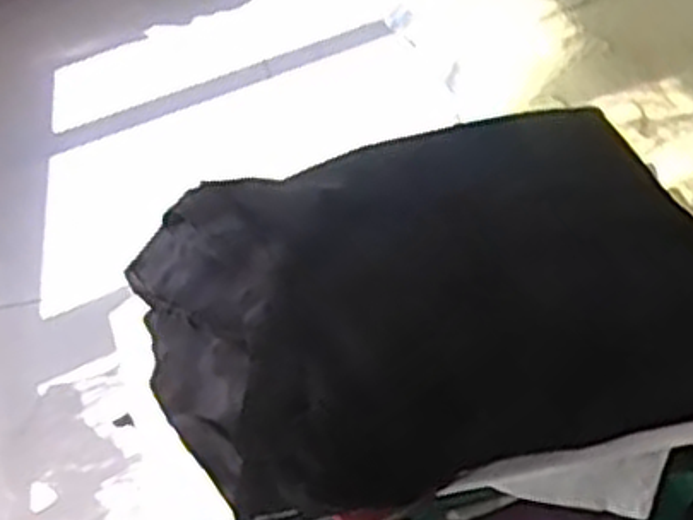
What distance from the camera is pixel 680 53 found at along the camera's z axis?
1.171m

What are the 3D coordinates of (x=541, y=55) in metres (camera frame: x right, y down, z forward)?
(0.203, -0.213, 1.180)

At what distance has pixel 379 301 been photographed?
0.604 metres

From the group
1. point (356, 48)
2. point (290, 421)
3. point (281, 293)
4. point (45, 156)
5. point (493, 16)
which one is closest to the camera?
point (290, 421)

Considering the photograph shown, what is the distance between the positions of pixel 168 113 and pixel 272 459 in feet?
4.939

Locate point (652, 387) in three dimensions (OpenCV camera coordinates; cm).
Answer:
(16.3, 6.8, 59.4)

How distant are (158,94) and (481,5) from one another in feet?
2.797

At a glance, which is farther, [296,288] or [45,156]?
[45,156]

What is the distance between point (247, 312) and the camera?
62.1cm

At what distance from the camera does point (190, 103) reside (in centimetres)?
199.5

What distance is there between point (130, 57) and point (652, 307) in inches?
63.16

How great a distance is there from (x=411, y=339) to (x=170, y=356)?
0.504ft

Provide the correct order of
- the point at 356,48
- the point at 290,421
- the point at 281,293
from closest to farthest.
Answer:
the point at 290,421, the point at 281,293, the point at 356,48

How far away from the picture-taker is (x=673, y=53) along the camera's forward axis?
3.851 feet

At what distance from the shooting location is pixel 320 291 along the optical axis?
1.984ft

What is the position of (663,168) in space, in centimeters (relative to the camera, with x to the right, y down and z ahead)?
(28.1, -8.1, 100.6)

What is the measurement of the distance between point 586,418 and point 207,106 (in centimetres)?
150.9

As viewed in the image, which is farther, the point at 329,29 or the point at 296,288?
the point at 329,29

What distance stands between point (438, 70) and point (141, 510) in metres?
0.684

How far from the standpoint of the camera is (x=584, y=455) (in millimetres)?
598

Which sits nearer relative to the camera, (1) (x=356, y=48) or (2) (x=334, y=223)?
(2) (x=334, y=223)

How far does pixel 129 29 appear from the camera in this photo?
6.886ft

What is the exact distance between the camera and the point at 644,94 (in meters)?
1.115
